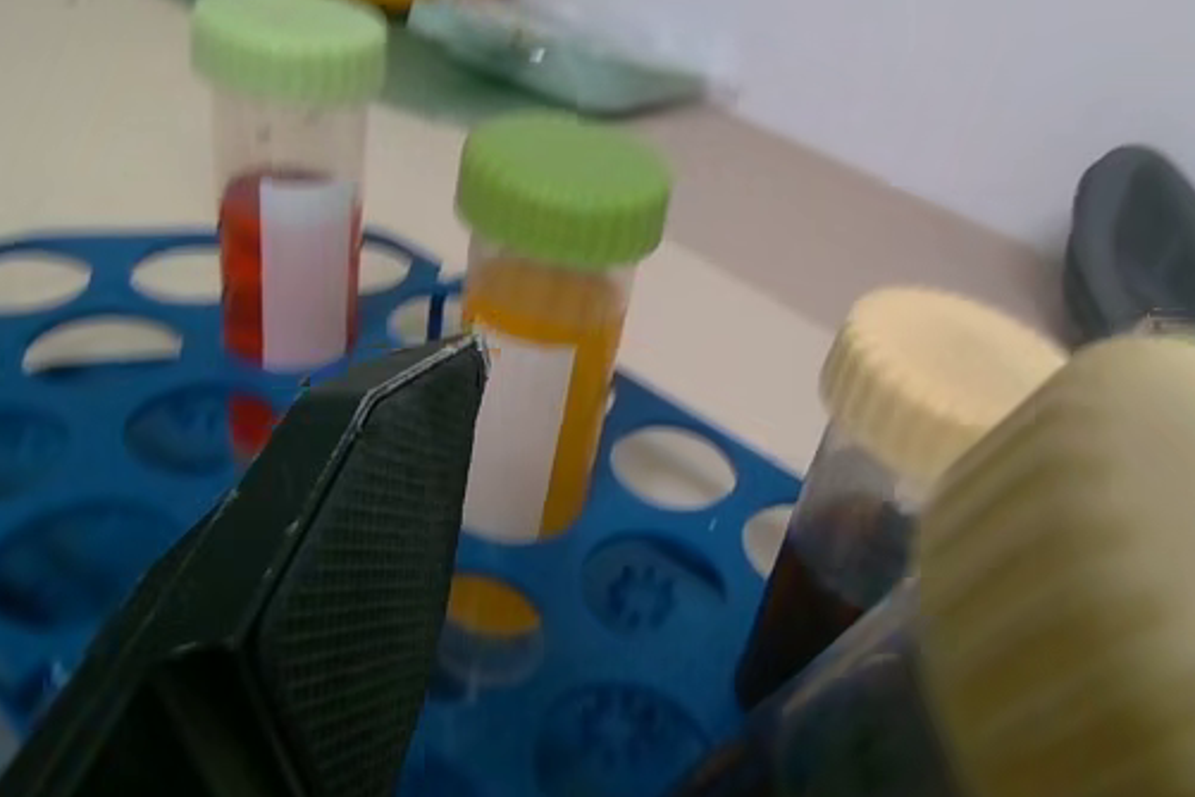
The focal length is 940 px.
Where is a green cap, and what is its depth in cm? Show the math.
Location: (556, 189)
Opposite edges: (462, 171), (667, 206)
Size in the image = √((667 − 462)² + (206 − 171)²) = 208 px
Real size ≈ 3.4 cm
Distance from the camera = focal length × real size / size in the image = 940 × 3.4 / 208 = 15.4 cm
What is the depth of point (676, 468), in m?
0.222
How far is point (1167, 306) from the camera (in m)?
0.453
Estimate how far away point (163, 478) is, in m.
0.165
